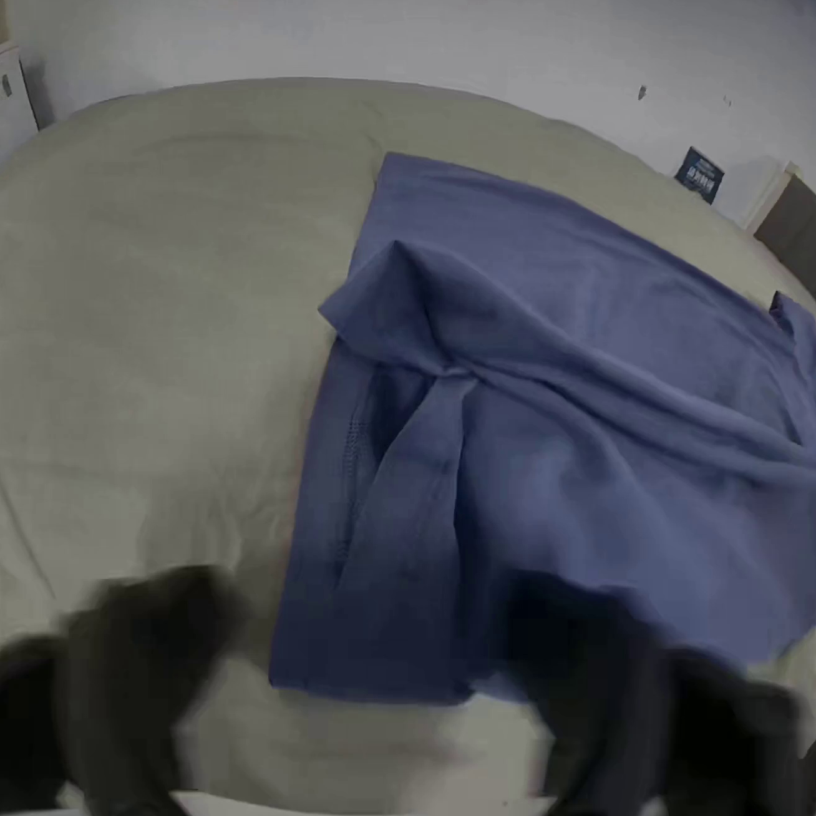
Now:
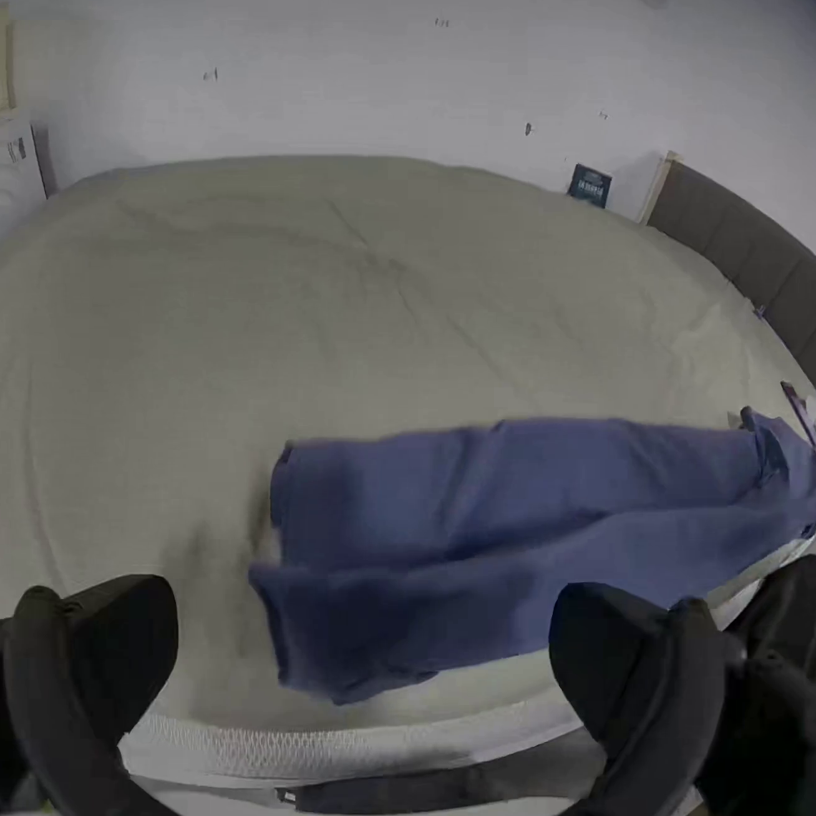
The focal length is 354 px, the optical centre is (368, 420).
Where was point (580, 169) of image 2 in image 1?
[693, 154]
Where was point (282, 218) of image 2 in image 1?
[265, 186]
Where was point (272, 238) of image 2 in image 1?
[225, 242]
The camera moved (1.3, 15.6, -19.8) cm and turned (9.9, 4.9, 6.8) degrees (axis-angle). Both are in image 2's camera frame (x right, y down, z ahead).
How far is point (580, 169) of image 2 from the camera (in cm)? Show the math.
Match in image 1: (693, 154)
Lens distortion: too large to triangulate
Depth ≈ 88.9 cm
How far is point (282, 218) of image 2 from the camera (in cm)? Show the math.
Match in image 1: (265, 186)
Lens distortion: too large to triangulate
Depth ≈ 40.6 cm
